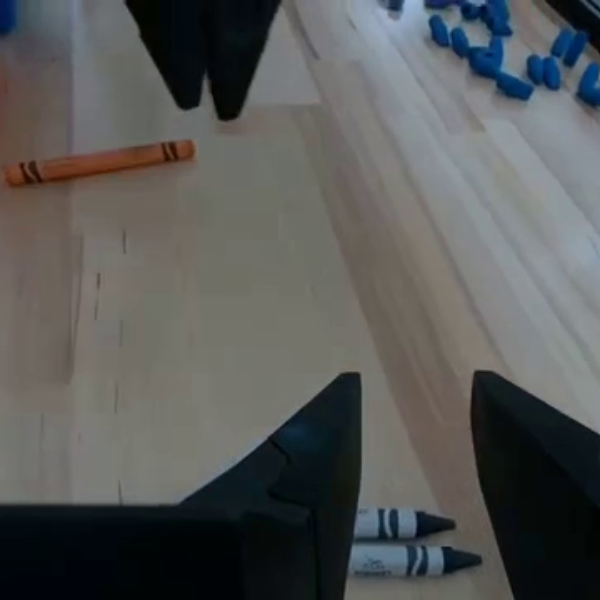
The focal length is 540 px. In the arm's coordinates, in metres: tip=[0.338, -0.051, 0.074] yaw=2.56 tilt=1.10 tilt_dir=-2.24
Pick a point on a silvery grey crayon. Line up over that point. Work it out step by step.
Silvery grey crayon: at (379, 560)
Where the gripper would land: (351, 532)
Offset right in the image ≈ 0.009 m
Offset up in the image ≈ -0.008 m
Image right, in the arm's axes = (cos(yaw), sin(yaw)) = (cos(2.56), sin(2.56)) = (-0.836, 0.549)
Image up, in the arm's axes = (-sin(yaw), cos(yaw)) = (-0.549, -0.836)
Move = offset right * image right + offset up * image up = 0.009 * (-0.836, 0.549) + (-0.008) * (-0.549, -0.836) = (-0.003, 0.012) m
Target = tip + move = (0.338, -0.051) + (-0.003, 0.012) = (0.335, -0.039) m
Distance to move = sqrt((-0.003)^2 + 0.012^2) = 0.012 m
Lined up to begin with (within 0.02 m)? 0.012 < 0.02, so yes
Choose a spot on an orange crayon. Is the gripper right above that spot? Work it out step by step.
Orange crayon: at (37, 172)
Where the gripper would land: (351, 532)
Offset right in the image ≈ -0.144 m
Offset up in the image ≈ 0.141 m
Image right, in the arm's axes = (cos(yaw), sin(yaw)) = (cos(2.56), sin(2.56)) = (-0.836, 0.549)
Image up, in the arm's axes = (-sin(yaw), cos(yaw)) = (-0.549, -0.836)
Move = offset right * image right + offset up * image up = -0.144 * (-0.836, 0.549) + 0.141 * (-0.549, -0.836) = (0.043, -0.197) m
Target = tip + move = (0.338, -0.051) + (0.043, -0.197) = (0.381, -0.248) m
Distance to move = sqrt(0.043^2 + (-0.197)^2) = 0.202 m
Lined up (within 0.02 m)? 0.202 >= 0.02, so no
